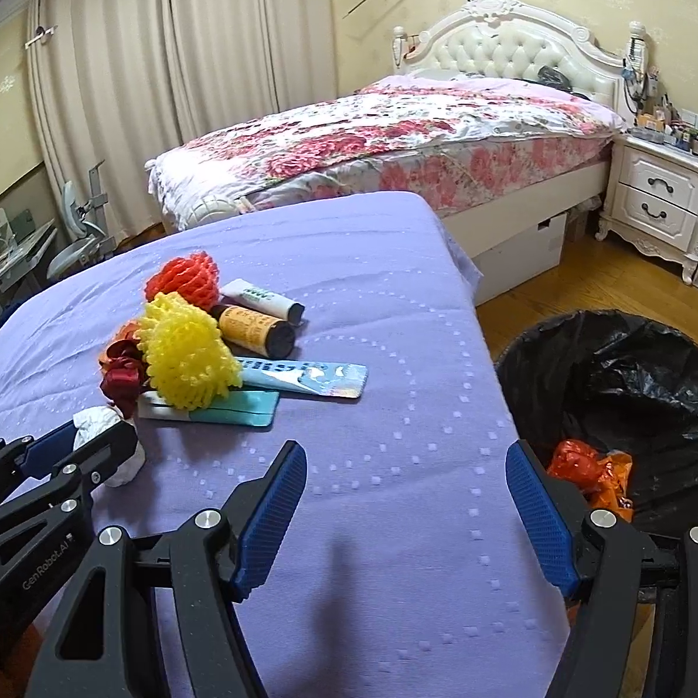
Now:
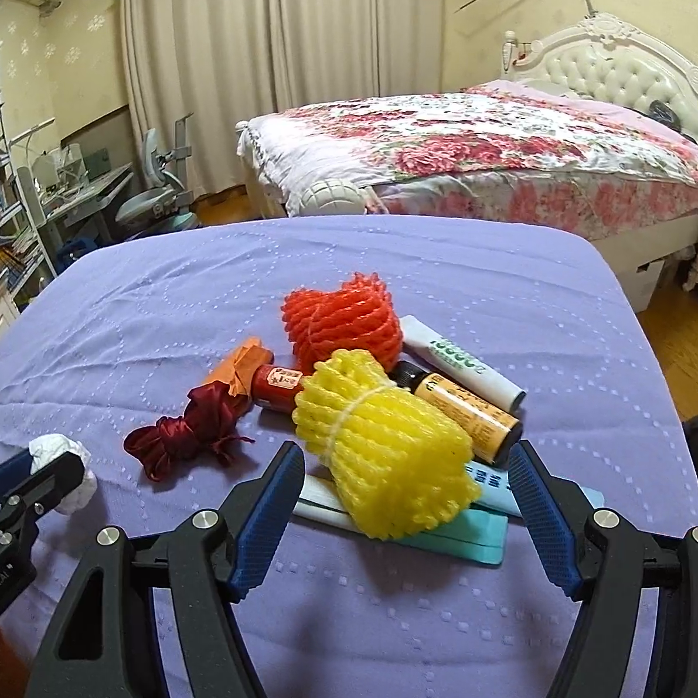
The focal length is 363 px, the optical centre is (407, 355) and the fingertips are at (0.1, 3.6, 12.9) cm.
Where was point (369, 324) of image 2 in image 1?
[183, 281]
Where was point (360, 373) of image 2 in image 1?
[167, 304]
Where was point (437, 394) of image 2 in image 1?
[231, 317]
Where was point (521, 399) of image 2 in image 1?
[300, 311]
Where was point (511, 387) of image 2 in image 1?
[289, 303]
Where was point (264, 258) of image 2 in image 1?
[149, 269]
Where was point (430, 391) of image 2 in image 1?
[227, 316]
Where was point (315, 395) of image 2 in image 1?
[143, 323]
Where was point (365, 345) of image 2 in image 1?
[180, 292]
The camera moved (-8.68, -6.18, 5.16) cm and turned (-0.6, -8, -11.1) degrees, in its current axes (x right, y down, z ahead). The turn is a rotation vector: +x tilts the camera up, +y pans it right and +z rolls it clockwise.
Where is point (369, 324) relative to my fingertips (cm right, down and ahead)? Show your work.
Same point in image 1: (183, 281)
Lens distortion: too large to triangulate
Depth ≈ 16.7 cm
Right of the camera = (x - centre x) * depth / focal length = (369 - 407) * 16.7 / 363 = -1.7 cm
Down from the camera = (y - centre y) * depth / focal length = (324 - 355) * 16.7 / 363 = -1.4 cm
From the fingertips = (right, down, depth) - fingertips = (-1.7, -1.4, 16.7) - (0.1, 3.6, 12.9) = (-1.8, -5.0, 3.8) cm
If I closed now, would that point be between the fingertips? no
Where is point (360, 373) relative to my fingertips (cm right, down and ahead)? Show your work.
Same point in image 1: (167, 304)
Lens distortion: too large to triangulate
Depth ≈ 13.6 cm
Right of the camera = (x - centre x) * depth / focal length = (360 - 407) * 13.6 / 363 = -1.8 cm
Down from the camera = (y - centre y) * depth / focal length = (373 - 355) * 13.6 / 363 = 0.7 cm
From the fingertips = (right, down, depth) - fingertips = (-1.8, 0.7, 13.6) - (0.1, 3.6, 12.9) = (-1.9, -2.9, 0.7) cm
If I closed now, would that point be between the fingertips? no
